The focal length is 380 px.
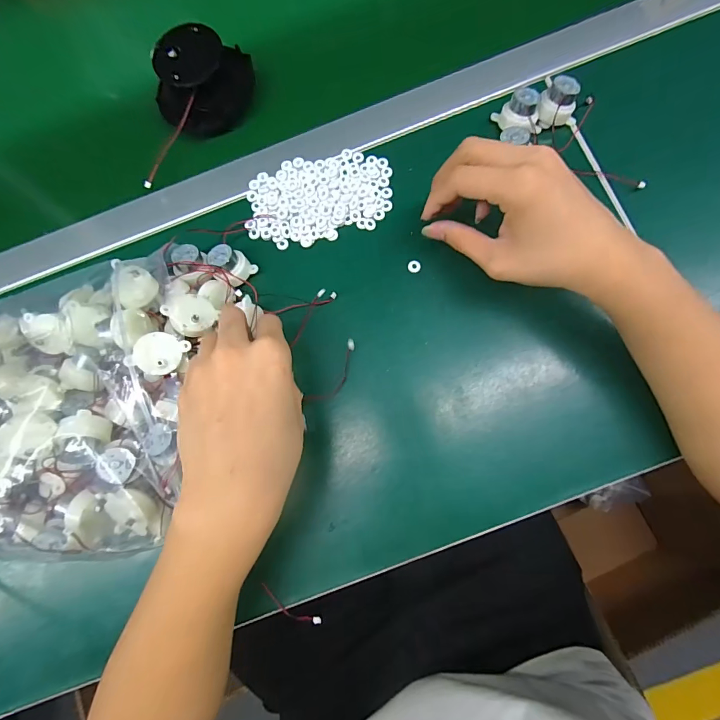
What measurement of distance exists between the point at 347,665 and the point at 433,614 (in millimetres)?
107

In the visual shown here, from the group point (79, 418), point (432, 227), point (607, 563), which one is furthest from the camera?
point (607, 563)

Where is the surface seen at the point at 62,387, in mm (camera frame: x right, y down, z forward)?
(-212, 20, 271)

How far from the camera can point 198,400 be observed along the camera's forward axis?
0.219 metres

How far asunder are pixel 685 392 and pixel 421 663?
37.0 cm

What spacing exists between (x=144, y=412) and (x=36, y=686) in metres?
0.249

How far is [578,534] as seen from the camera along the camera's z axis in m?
1.069

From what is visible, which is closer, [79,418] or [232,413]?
[232,413]

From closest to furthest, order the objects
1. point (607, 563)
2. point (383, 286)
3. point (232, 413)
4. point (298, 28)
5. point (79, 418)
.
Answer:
point (232, 413) → point (79, 418) → point (383, 286) → point (298, 28) → point (607, 563)

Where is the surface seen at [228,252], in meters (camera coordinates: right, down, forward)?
(-0.110, -0.090, 0.318)

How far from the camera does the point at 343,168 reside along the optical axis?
0.349m

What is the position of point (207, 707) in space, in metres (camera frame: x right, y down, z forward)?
(-0.101, 0.230, 0.252)

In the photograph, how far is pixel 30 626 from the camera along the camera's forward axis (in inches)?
12.38

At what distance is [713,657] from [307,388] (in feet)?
2.376

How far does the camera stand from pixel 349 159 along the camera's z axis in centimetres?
35.2

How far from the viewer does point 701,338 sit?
240 mm

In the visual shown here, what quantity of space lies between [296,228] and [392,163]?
0.108 meters

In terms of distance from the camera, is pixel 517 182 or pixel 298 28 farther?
pixel 298 28

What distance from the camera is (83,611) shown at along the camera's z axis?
31.9 centimetres

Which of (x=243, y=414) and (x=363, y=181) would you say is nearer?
(x=243, y=414)

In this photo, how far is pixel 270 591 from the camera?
0.964 feet

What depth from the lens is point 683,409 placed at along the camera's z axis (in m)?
0.266

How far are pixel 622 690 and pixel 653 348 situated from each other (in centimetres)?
35.9
